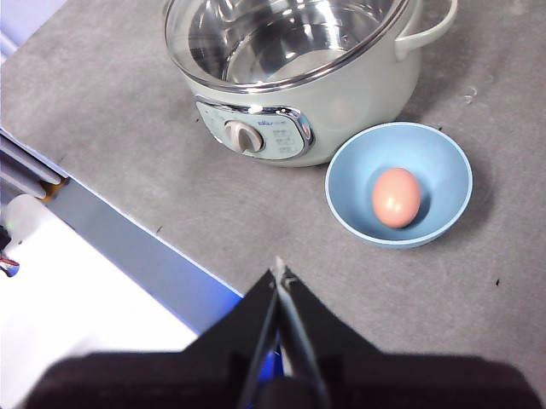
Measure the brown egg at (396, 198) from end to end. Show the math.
Real size ≈ 5.6 cm
Edge pixels: (396, 168), (396, 227)
Apparent size = 227 − 168 = 59 px
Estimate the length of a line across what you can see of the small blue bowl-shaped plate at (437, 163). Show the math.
Real size ≈ 11.9 cm
Edge pixels: (353, 137), (446, 230)
Apparent size = √((446 − 353)² + (230 − 137)²) = 132 px
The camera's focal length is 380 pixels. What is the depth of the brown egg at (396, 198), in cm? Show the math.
Depth = focal length × real size ÷ apparent size = 380 × 5.6 ÷ 59 = 36.1 cm
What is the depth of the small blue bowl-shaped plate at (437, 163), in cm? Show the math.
Depth = focal length × real size ÷ apparent size = 380 × 11.9 ÷ 132 = 34.3 cm
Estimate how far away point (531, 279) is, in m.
0.316
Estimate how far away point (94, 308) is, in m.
0.422
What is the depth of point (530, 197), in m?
0.346
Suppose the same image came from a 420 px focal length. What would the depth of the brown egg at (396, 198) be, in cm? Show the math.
Depth = focal length × real size ÷ apparent size = 420 × 5.6 ÷ 59 = 39.9 cm
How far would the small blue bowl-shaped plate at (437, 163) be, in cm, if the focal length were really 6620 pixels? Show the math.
Depth = focal length × real size ÷ apparent size = 6620 × 11.9 ÷ 132 = 596.8 cm
